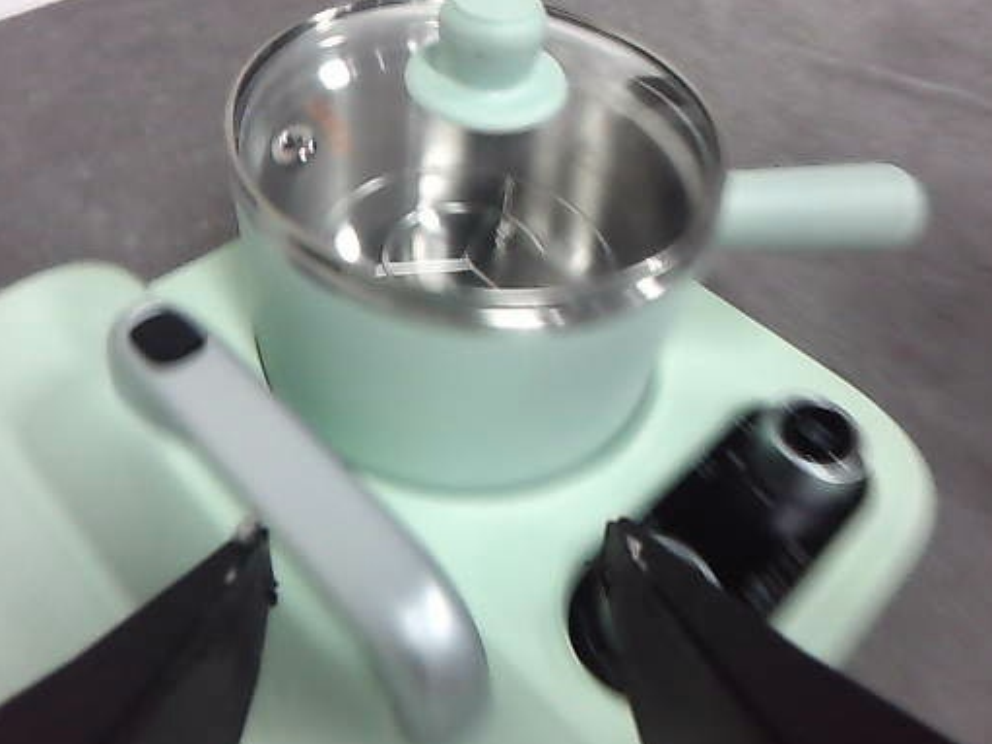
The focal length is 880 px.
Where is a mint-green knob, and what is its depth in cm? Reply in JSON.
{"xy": [488, 76], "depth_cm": 25.6}
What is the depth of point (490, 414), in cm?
25.6
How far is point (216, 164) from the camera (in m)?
0.485
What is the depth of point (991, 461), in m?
0.386
